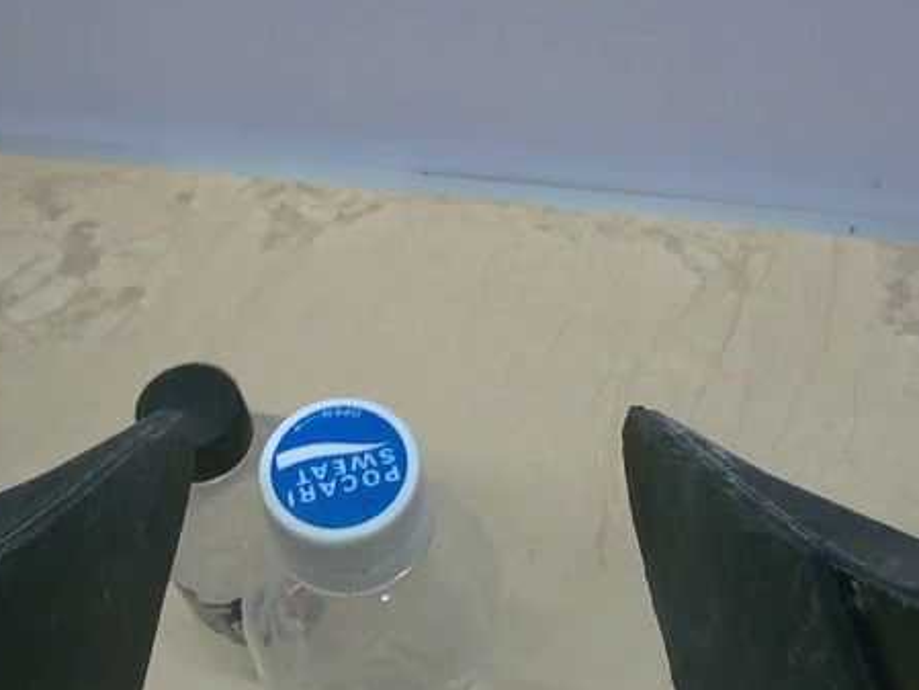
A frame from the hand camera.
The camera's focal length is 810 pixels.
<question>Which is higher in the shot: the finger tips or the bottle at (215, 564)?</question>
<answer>the finger tips</answer>
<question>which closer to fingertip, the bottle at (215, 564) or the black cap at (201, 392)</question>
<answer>black cap</answer>
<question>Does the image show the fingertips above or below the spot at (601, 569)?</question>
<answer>above</answer>
